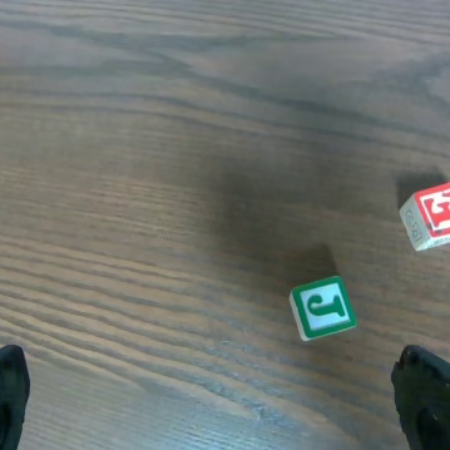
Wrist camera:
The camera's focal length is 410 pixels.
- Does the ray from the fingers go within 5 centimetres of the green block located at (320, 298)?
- no
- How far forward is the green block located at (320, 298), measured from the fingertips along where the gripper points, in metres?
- 0.121 metres
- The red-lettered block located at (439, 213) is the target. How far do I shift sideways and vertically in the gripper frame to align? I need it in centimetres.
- right: 13.8 centimetres, down: 2.6 centimetres
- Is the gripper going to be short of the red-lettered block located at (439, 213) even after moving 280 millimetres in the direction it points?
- no
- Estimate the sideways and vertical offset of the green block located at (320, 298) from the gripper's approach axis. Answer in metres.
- right: 0.066 metres, down: 0.068 metres
